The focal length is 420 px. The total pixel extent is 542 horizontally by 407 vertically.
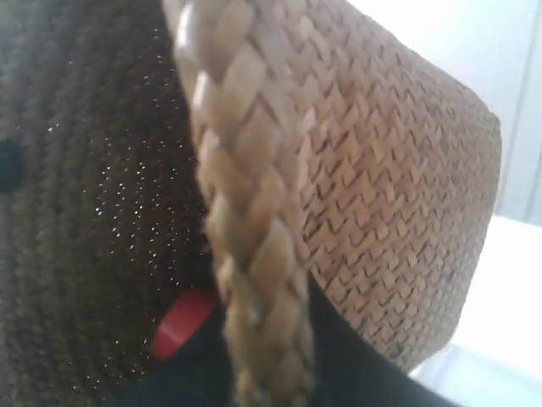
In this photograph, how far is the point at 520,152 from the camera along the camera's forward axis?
0.658 m

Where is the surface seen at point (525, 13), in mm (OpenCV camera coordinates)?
(374, -251, 615)

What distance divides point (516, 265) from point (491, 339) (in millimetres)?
135

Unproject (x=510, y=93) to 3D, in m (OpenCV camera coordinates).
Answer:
(0.369, -0.141, 0.648)

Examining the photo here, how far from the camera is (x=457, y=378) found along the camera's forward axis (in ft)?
1.476

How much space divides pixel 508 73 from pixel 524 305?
1.132 feet

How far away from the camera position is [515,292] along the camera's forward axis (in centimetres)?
53.4

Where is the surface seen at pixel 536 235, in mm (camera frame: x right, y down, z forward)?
(387, 72, 613)

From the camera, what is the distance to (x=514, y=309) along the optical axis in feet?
1.686

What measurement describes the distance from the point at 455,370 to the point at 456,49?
1.608 feet

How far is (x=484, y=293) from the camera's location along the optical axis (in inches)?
21.26

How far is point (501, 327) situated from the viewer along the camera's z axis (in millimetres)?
495

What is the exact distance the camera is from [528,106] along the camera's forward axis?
0.638m

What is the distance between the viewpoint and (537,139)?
64.1 cm

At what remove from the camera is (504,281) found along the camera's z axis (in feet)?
1.809
